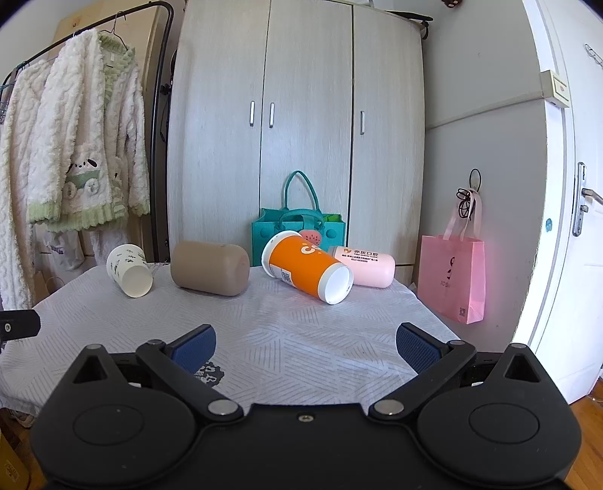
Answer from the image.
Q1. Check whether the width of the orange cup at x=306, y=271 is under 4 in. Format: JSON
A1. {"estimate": true}

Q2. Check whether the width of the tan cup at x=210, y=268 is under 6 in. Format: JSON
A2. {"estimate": true}

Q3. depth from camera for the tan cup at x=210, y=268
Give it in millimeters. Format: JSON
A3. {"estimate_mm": 373}

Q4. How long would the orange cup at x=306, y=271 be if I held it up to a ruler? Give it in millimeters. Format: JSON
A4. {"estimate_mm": 152}

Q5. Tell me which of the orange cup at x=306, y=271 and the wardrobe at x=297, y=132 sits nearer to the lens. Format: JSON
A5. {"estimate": "orange cup"}

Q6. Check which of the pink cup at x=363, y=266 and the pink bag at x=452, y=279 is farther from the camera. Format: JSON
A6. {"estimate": "pink bag"}

